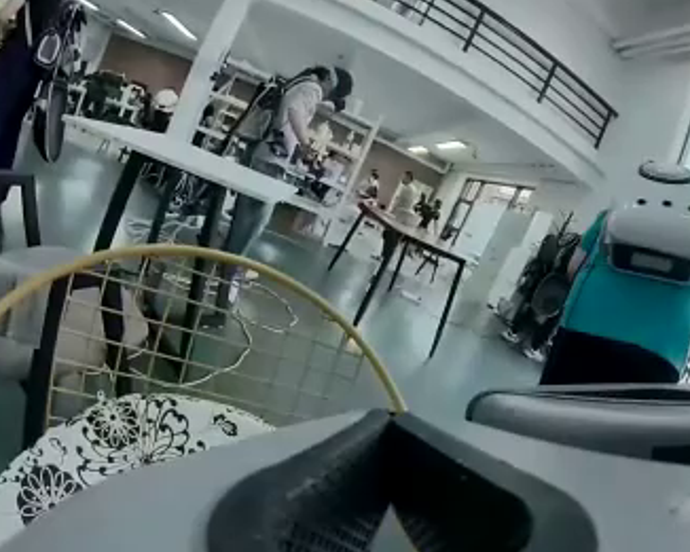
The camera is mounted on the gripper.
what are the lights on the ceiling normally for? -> Lighting up the room
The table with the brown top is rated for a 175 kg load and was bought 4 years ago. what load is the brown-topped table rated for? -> It's rated for 175 kg.
Please determine whether pixel (386,32) is closer to the camera than pixel (307,356). True or false? -> false
Pixel (561,24) vs the spot at (115,440): is the first one farther from the camera? True or false? -> true
what is distance of pixel (466,13) to the camera
I need it in meters. -> 2.96 m
Report the point-to-point distance between the spot at (115,440) and pixel (307,356). I need it in meters. -> 1.26 m
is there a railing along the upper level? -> Yes, a dark railing runs along the upper level.
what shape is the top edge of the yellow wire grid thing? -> Curved, like an arch
